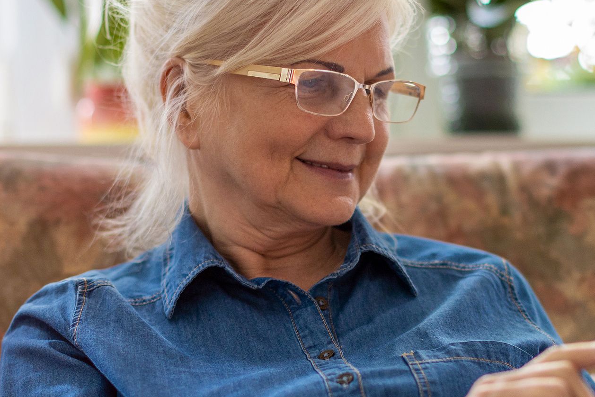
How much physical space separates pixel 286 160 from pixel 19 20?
120cm

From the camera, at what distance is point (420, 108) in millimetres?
2308

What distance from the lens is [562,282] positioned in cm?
140

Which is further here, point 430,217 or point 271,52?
point 430,217

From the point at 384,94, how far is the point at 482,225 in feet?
1.24

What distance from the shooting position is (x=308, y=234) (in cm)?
118

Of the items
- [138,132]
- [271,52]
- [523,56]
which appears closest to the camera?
[271,52]

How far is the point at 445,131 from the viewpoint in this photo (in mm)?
2197

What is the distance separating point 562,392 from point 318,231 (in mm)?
478

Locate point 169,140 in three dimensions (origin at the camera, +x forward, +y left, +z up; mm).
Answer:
(1225, 151, 68)

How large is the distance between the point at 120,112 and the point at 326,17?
3.66 feet

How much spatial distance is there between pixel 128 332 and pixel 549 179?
72 cm

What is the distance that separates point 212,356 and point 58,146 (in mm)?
923

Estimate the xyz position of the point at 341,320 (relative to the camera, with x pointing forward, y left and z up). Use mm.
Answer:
(1074, -47, -131)

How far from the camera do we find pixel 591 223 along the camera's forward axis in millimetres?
1442

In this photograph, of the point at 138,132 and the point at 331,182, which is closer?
the point at 331,182

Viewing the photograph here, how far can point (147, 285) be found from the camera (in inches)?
43.9

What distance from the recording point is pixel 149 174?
1.37 metres

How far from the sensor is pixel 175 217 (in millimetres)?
1298

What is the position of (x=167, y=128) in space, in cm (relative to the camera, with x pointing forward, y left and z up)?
(121, 15, 8)

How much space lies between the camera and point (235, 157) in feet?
3.65

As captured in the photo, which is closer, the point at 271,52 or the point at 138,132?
the point at 271,52

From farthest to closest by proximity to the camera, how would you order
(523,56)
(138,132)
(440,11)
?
1. (523,56)
2. (440,11)
3. (138,132)
